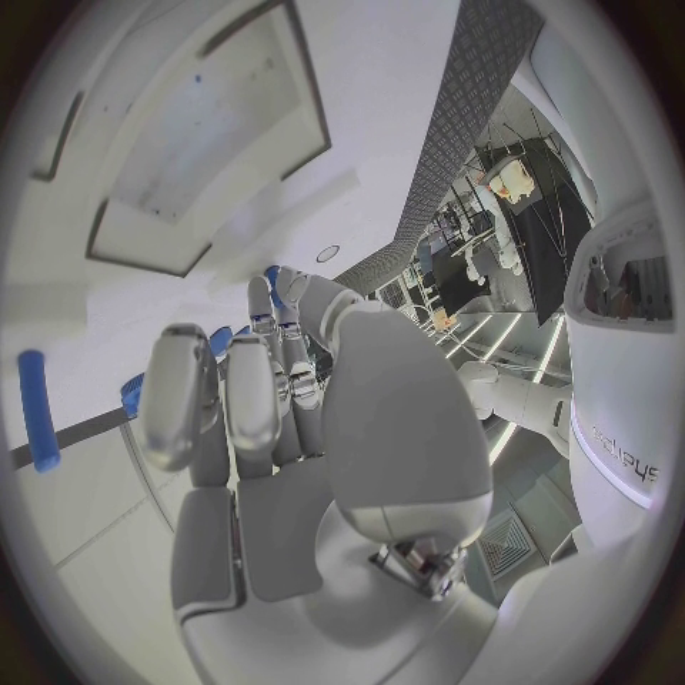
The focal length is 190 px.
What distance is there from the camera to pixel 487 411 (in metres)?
0.396

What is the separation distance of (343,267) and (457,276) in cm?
289.7

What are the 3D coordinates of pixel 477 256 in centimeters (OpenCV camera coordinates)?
(164.0, -79.2, 178.1)

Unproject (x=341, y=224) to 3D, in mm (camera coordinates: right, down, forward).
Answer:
(5, -70, 133)

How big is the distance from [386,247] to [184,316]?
24.9 cm

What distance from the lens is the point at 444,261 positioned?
7.660 feet

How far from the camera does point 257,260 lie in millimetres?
112

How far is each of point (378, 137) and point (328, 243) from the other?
0.264 feet

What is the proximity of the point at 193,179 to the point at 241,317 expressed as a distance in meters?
0.152

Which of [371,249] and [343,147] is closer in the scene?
[343,147]

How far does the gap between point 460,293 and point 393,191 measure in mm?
3019

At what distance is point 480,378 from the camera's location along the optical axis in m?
0.389

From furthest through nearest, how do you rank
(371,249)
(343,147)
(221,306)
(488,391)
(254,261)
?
(488,391), (371,249), (221,306), (254,261), (343,147)

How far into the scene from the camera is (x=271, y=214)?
3.30 inches

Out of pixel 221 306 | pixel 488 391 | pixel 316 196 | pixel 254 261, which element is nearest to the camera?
pixel 316 196

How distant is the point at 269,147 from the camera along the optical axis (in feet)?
0.133

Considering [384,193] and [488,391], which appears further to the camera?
[488,391]

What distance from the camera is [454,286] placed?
2.455 metres

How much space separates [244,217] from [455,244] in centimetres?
264.0

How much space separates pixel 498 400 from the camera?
37.0 cm

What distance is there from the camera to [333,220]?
12.1 cm

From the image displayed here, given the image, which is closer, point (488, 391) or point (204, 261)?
point (204, 261)

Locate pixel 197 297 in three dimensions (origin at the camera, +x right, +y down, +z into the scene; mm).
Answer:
(-92, -24, 108)
